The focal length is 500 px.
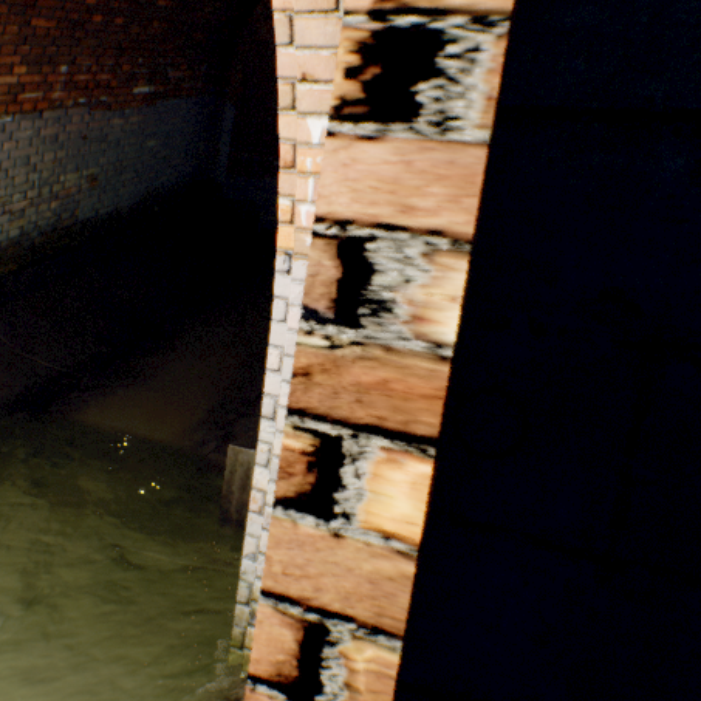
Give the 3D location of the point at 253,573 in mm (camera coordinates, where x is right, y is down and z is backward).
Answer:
(-341, 774, -1702)

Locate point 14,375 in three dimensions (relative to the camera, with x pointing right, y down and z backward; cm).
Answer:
(-302, 23, -436)

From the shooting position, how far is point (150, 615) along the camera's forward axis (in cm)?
226

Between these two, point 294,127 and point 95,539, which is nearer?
point 294,127

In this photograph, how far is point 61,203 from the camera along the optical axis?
18.5ft

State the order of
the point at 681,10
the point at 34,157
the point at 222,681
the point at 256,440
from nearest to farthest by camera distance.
the point at 681,10 < the point at 222,681 < the point at 256,440 < the point at 34,157

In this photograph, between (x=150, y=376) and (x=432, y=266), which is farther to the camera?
(x=150, y=376)

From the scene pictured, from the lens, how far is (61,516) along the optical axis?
10.5 feet

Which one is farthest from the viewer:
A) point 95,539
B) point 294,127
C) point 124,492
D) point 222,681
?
point 124,492

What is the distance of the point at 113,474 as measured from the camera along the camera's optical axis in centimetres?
354

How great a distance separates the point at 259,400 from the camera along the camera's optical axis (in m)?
4.17

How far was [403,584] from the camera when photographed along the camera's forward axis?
1.82ft

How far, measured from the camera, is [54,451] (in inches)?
147

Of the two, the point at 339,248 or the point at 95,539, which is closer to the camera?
the point at 339,248

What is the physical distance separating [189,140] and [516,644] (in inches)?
327

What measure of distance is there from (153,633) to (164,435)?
6.52 feet

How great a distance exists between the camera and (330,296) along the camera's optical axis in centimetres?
56

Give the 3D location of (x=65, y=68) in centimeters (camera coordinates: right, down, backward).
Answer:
(-312, -307, -535)

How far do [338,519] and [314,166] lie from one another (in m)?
1.08

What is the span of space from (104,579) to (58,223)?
4601mm

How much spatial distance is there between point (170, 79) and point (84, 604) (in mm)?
7004

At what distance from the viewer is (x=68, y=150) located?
5610 millimetres

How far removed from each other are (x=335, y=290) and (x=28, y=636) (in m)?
2.38
